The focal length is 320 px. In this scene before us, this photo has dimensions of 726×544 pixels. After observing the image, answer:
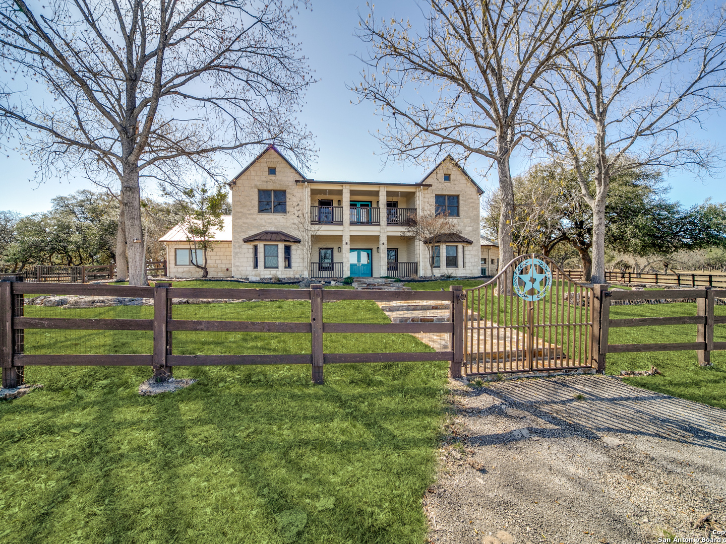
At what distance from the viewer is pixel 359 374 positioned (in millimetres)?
4924

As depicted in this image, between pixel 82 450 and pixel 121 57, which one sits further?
pixel 121 57

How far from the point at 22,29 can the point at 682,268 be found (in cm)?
6006

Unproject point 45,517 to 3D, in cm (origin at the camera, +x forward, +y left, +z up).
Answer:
(210, 216, -166)

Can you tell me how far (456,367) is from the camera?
474 centimetres

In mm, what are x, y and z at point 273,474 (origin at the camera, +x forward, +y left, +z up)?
(2569, 734, -1654)

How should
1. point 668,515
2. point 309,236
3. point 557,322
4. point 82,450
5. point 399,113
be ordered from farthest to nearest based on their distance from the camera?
point 309,236
point 399,113
point 557,322
point 82,450
point 668,515

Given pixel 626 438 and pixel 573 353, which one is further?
pixel 573 353

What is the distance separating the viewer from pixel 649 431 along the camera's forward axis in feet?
11.4

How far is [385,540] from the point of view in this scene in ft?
6.57

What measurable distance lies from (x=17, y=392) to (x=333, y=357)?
408 cm

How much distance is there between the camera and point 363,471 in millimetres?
2640

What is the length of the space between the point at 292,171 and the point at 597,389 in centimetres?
2107

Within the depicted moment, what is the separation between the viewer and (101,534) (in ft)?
6.45

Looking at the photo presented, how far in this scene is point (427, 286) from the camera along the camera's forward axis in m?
17.6

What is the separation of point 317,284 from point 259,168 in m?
19.5

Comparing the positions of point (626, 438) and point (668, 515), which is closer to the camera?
point (668, 515)

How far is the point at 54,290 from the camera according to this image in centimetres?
326

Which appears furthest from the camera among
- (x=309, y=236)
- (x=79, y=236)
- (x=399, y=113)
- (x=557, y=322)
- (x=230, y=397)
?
(x=79, y=236)

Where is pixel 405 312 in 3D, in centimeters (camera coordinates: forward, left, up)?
(970, -128, -125)

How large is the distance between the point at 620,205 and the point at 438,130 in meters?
18.0

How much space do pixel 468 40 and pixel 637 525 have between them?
1280 cm

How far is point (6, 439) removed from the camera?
3.02 metres
